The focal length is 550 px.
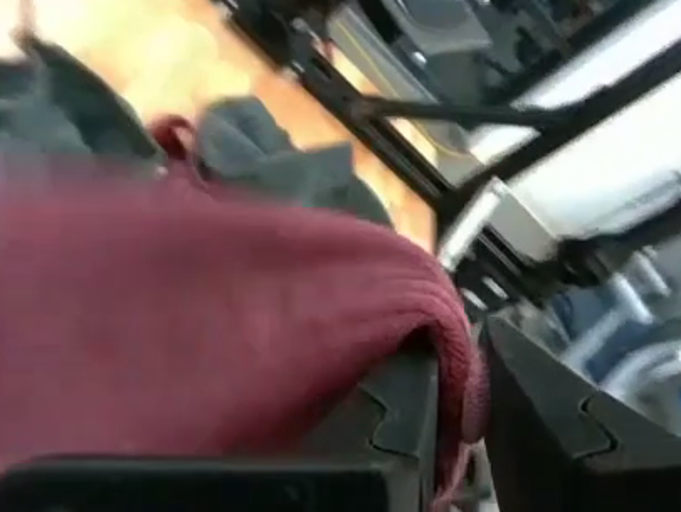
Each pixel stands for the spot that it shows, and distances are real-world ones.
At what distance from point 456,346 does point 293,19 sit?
26.88 inches

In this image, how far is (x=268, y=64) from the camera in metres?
0.70

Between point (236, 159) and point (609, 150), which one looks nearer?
point (236, 159)

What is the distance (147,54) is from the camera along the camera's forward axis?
0.55 m

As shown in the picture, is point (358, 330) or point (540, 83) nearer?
point (358, 330)

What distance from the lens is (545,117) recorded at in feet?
2.37

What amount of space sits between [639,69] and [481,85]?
10.217 ft

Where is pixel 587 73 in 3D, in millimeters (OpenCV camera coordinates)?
(1446, -1068, 3043)

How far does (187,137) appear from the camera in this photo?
1.580 feet

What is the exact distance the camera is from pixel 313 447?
0.203 feet

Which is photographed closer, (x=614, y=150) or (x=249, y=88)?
(x=249, y=88)

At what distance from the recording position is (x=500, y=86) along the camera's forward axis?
3506 mm

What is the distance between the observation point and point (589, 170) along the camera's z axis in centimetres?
326.6

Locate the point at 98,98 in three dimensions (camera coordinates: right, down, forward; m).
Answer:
(-0.176, -0.115, 0.410)

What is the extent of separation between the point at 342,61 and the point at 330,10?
0.631 ft

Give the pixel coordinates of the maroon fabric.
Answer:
(150, 317)

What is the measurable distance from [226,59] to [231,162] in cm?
21.2

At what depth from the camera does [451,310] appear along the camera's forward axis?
94mm
